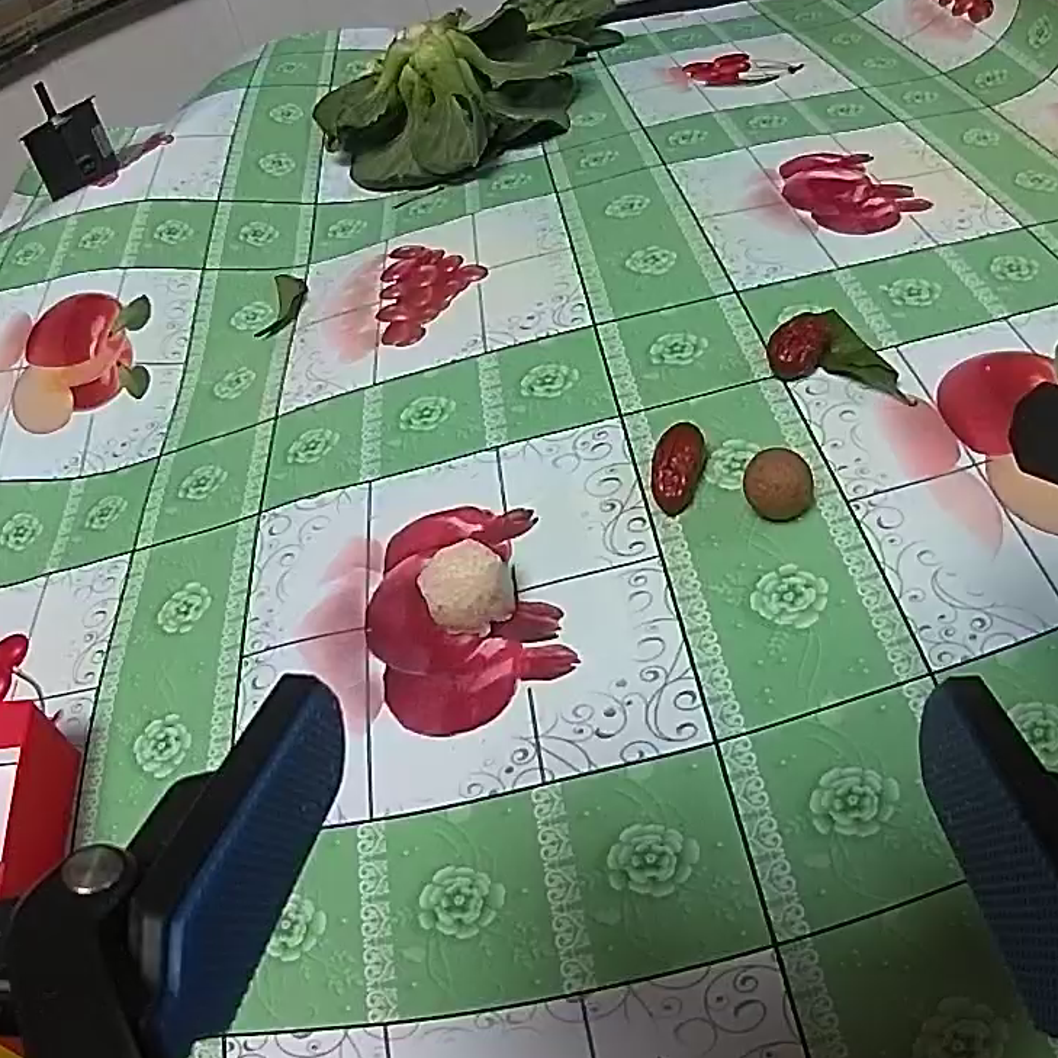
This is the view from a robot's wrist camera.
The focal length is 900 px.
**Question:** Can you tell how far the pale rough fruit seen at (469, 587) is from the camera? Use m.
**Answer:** 0.253 m

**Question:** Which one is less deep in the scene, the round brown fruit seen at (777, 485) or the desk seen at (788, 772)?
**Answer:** The desk

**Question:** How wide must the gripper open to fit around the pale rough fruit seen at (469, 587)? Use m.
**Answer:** 0.026 m

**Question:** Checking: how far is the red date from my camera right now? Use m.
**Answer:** 0.283 m

